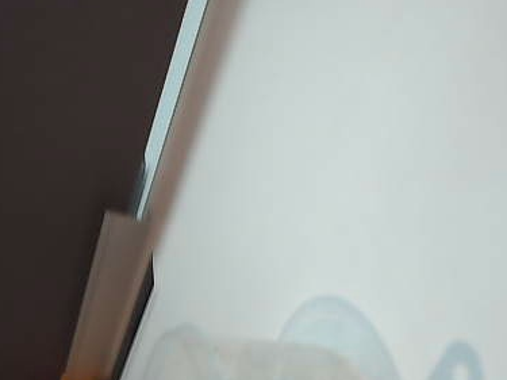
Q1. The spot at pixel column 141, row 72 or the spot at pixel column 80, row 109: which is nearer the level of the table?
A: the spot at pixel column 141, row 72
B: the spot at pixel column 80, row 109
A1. A

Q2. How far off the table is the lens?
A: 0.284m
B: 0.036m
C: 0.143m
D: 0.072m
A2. C

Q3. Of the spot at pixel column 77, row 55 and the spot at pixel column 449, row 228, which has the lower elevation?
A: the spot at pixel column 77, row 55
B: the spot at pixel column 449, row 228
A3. B

